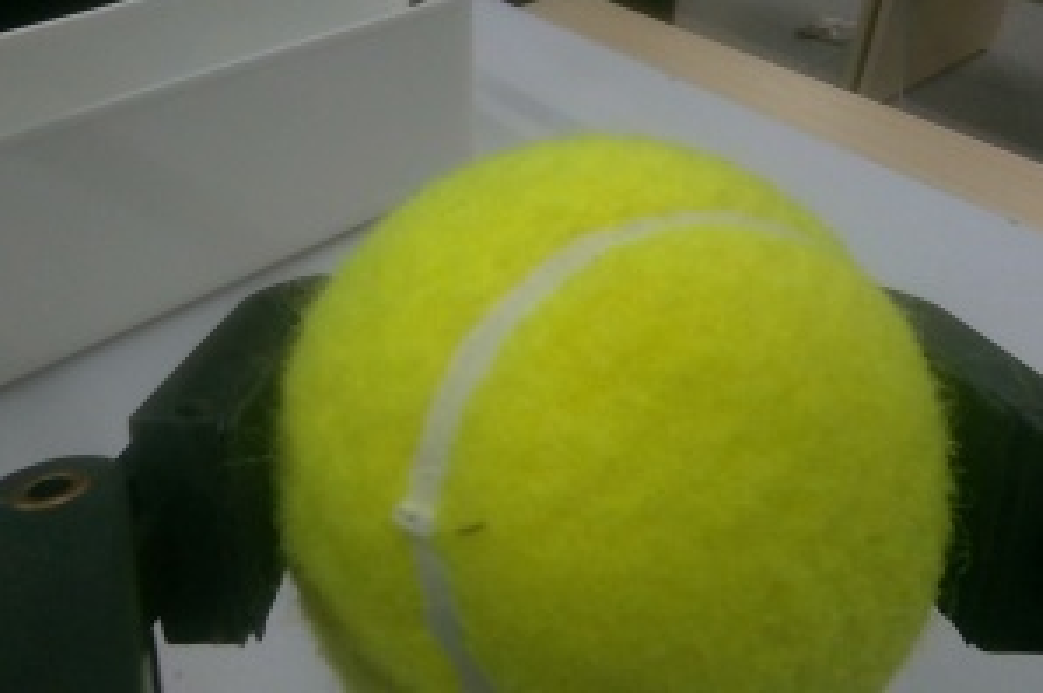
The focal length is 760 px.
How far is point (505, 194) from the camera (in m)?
0.07
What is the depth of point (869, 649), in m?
0.06
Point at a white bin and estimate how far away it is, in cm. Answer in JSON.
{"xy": [208, 120], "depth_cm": 27.4}
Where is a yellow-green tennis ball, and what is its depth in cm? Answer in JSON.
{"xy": [617, 439], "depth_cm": 5.5}
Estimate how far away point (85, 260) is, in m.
0.27
